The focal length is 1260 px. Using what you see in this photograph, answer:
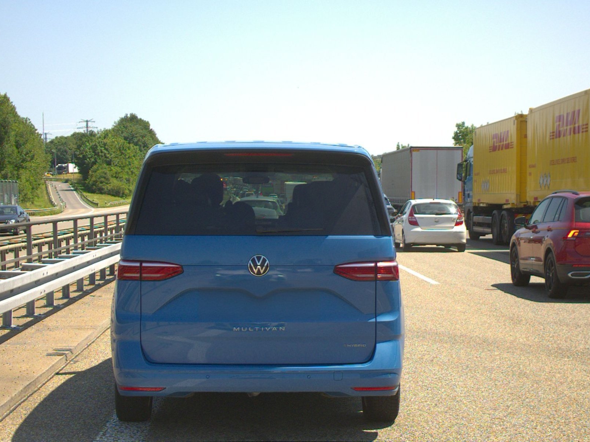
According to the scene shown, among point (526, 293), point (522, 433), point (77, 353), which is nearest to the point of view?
point (522, 433)

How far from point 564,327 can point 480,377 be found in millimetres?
4412

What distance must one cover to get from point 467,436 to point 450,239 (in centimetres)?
2697

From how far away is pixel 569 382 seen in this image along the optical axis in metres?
10.6

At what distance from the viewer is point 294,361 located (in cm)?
771

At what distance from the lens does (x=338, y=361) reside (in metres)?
7.72

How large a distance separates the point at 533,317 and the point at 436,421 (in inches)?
301

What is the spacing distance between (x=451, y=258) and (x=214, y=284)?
23.3 meters

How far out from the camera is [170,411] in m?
7.68

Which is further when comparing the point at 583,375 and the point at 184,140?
the point at 583,375

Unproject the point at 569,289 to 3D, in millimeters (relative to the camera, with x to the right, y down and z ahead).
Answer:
(4098, 1010, 18869)

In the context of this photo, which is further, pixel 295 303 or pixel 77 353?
pixel 77 353

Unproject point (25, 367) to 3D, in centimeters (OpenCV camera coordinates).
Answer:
(-226, 123, 1059)

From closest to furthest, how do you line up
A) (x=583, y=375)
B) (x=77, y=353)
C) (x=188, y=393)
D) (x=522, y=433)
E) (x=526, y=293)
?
(x=188, y=393) → (x=522, y=433) → (x=583, y=375) → (x=77, y=353) → (x=526, y=293)

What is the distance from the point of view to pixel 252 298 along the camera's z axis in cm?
776

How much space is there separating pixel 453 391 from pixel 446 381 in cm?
44

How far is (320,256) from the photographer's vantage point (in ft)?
25.4

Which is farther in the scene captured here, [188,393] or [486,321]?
[486,321]

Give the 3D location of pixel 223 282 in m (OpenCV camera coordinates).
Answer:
(-0.44, 0.37, 7.70)

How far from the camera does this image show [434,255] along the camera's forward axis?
32346mm

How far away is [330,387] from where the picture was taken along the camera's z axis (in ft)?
25.0

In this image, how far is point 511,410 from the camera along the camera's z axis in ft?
29.8

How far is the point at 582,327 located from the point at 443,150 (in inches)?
1850
